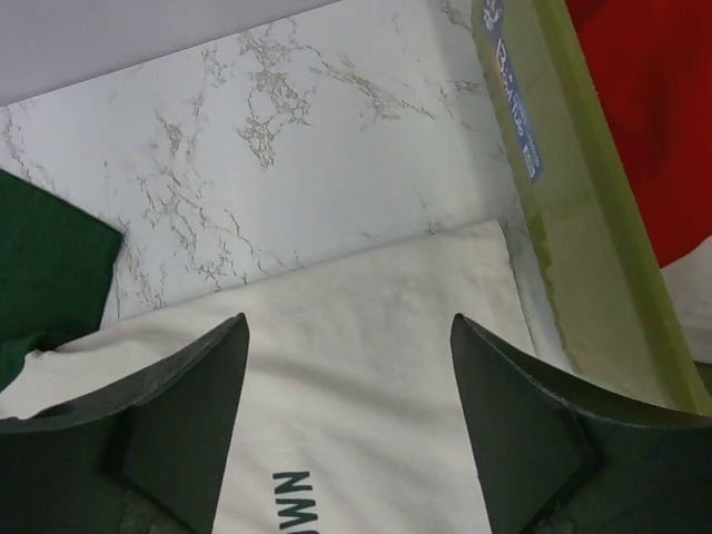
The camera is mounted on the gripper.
### What's the camera depth reading for the green fabric at (x=58, y=253) (mm)? A rough figure will do.
about 381 mm

### Is the green fabric at (x=58, y=253) to the gripper's left or to its right?
left

